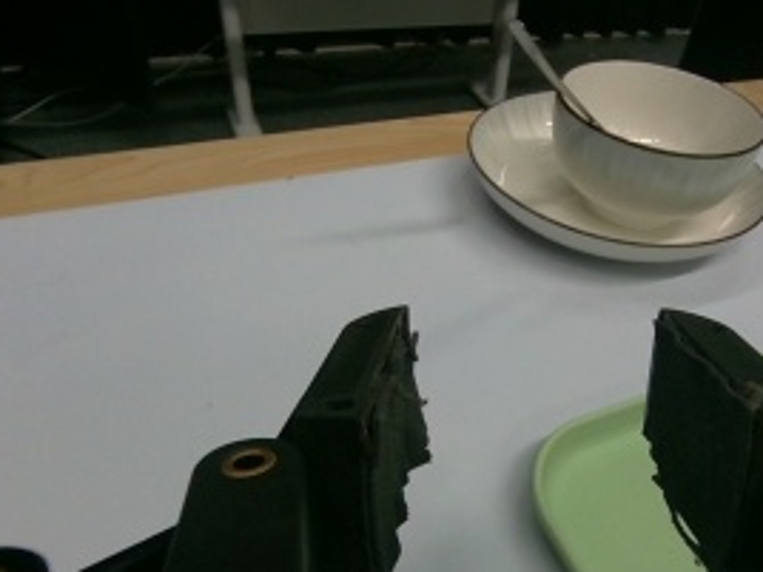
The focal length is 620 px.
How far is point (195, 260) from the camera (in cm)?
31.2
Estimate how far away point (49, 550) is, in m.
0.20
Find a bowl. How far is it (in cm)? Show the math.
Position in the image: (653, 166)
Edges: (553, 115), (744, 178)
Size in the image = sqrt((744 - 553)^2 + (178 - 115)^2) = 201 px
Actual size ≈ 10.4 cm
Distance = focal length * actual size / size in the image = 620 * 10.4 / 201 = 32.1 cm
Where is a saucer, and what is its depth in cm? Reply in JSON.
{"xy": [511, 149], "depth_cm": 40.3}
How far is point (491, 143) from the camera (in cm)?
39.3
